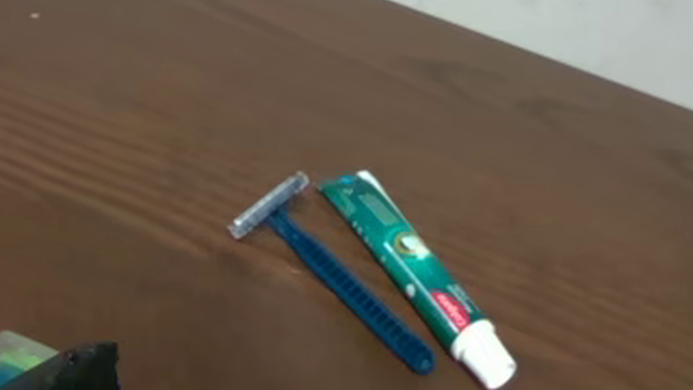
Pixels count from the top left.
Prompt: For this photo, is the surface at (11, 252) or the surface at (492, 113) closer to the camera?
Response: the surface at (11, 252)

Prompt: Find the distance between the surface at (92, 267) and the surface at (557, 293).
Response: 22.6 cm

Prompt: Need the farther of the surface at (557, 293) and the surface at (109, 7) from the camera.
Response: the surface at (109, 7)

